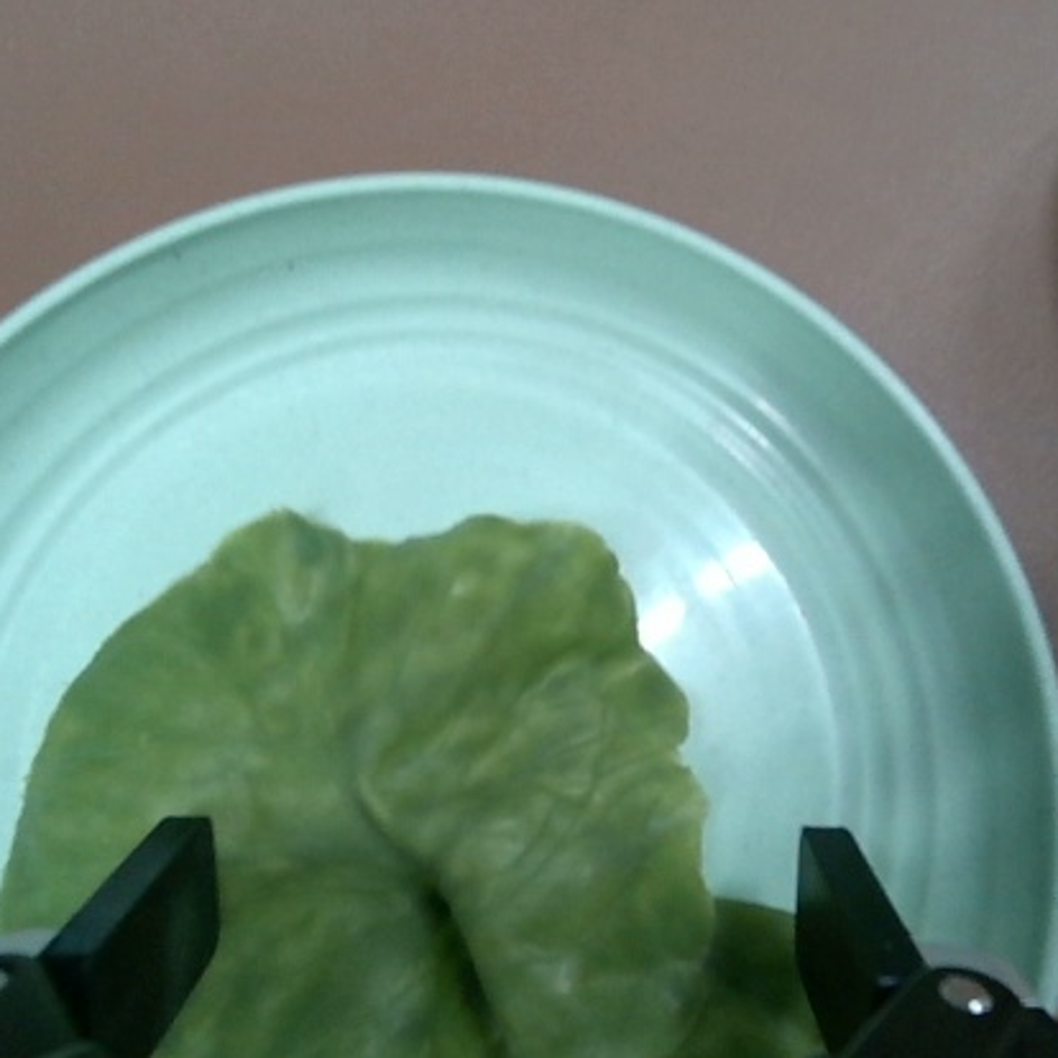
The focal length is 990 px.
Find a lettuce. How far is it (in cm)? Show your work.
Location: (382, 847)
Edge pixels: (24, 805), (704, 805)
Size in the image = 704 - 24 = 680 px
True size ≈ 10.8 cm
Distance from the camera = focal length * true size / size in the image = 990 * 10.8 / 680 = 15.7 cm
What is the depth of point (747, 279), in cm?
18.5
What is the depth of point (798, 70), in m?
0.24
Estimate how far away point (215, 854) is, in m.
0.15
